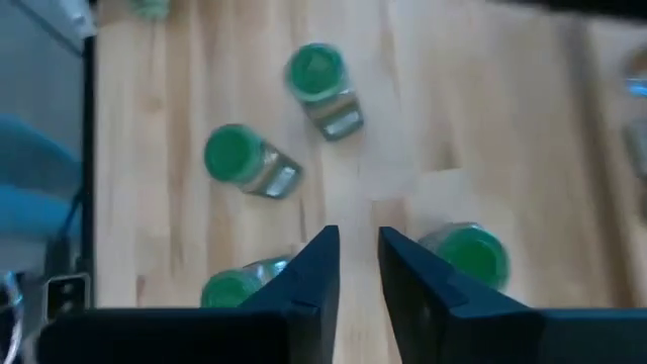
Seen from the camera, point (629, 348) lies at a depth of 1.4in.
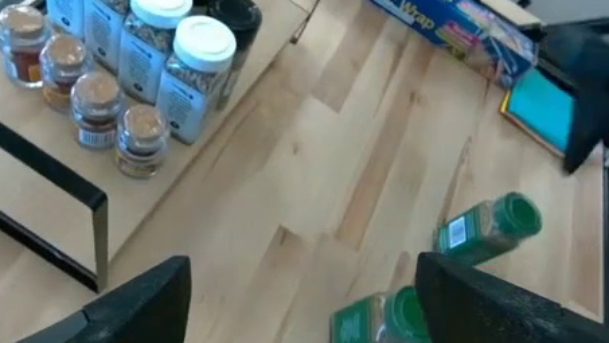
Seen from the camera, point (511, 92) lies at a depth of 27.8in.
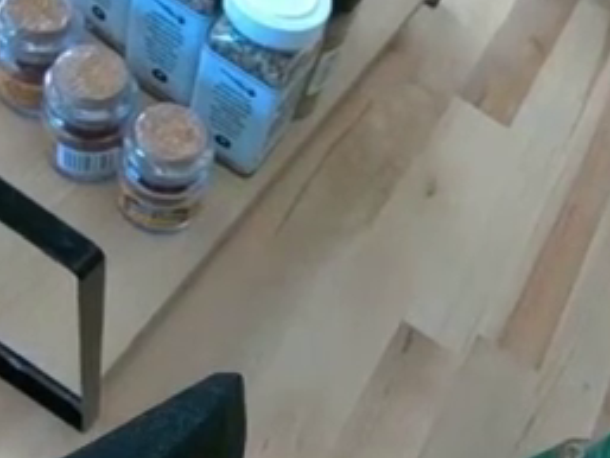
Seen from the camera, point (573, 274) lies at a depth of 19.5in.
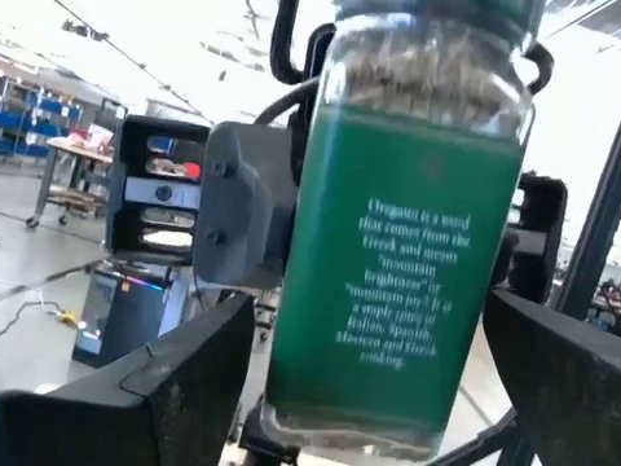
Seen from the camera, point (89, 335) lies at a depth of 99.0in.
